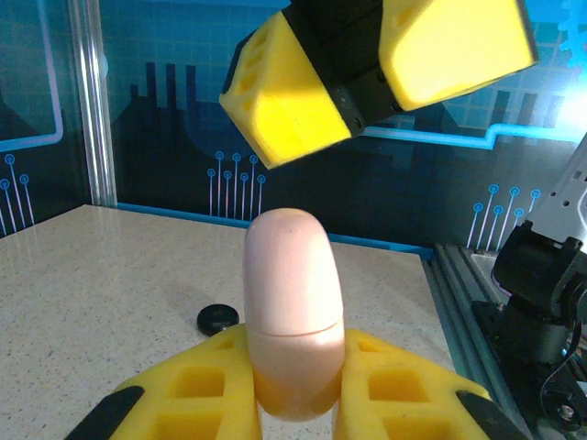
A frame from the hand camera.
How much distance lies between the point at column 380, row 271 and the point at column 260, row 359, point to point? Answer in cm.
The distance is about 54.3 cm.
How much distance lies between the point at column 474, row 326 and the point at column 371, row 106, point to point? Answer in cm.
The distance is about 40.8 cm.
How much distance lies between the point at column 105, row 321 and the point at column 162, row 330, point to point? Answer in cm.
The distance is about 7.2 cm.
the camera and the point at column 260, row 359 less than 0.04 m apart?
no
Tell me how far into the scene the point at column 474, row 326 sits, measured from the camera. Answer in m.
0.464 m, roughly.
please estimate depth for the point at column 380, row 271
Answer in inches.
Roughly 23.1 in from the viewpoint.
